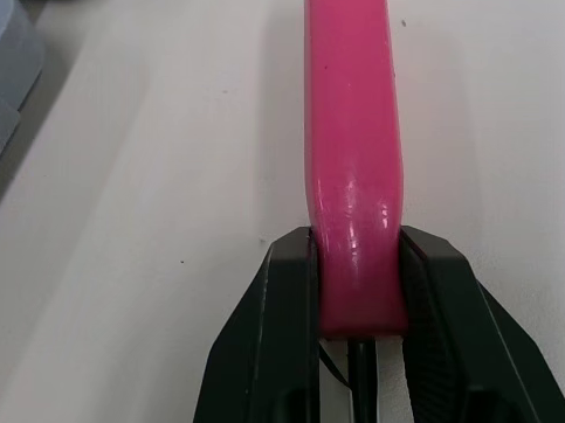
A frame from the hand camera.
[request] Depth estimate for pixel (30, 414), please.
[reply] 100 mm
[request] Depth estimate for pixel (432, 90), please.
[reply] 114 mm
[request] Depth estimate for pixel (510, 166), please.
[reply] 106 mm
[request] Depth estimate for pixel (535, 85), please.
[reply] 113 mm
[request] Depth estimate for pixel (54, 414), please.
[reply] 100 mm
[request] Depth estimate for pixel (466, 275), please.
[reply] 72 mm
